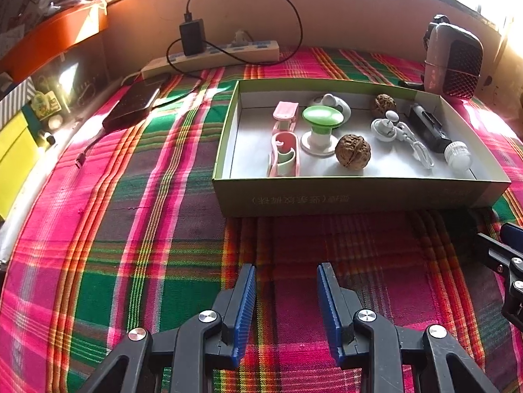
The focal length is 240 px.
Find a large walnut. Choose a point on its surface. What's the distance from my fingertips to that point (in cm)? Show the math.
Where the fingertips would meet: at (285, 271), depth: about 13.1 cm
Large walnut: at (352, 151), depth: about 16.5 cm
Forward = object depth - fingertip depth = 16.5 - 13.1 = 3.4 cm
Right of the fingertips: about 4.9 cm
Down from the fingertips: about -7.7 cm
Distance = sqrt(forward^2 + right^2 + down^2) = sqrt(3.4^2 + 4.9^2 + (-7.7)^2) = 9.7 cm
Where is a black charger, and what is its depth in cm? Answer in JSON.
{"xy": [191, 37], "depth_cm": 31.4}
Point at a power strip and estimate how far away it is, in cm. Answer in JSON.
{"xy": [216, 56], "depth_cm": 33.2}
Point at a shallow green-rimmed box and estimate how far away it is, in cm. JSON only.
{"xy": [355, 199], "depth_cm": 14.2}
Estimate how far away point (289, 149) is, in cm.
17.6
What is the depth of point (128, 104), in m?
0.253
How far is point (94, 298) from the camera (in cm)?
11.4
